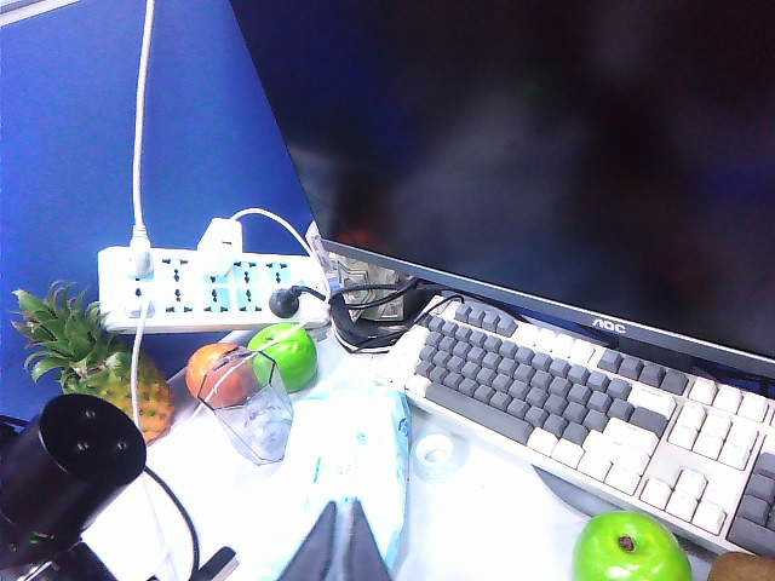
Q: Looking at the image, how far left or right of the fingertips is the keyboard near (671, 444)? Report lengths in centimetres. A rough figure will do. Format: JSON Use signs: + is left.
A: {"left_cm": -23}
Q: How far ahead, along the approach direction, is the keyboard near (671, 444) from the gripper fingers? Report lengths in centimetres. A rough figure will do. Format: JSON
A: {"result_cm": 26}
